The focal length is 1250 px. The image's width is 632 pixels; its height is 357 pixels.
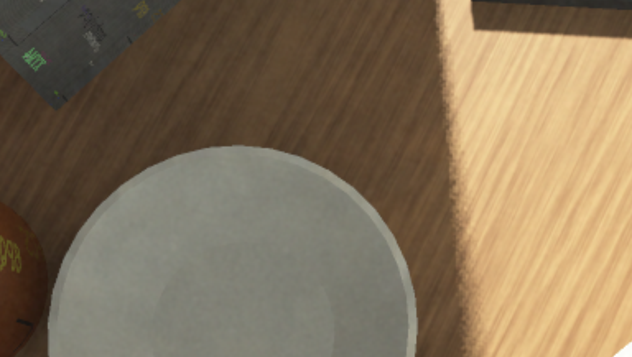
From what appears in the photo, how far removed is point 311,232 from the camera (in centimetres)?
46.4

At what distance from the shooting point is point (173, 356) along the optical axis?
46.4cm

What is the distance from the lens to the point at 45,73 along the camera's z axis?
454mm

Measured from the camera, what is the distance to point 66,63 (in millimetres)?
461

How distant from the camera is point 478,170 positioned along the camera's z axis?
47.8cm

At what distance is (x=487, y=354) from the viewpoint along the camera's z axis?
464 mm
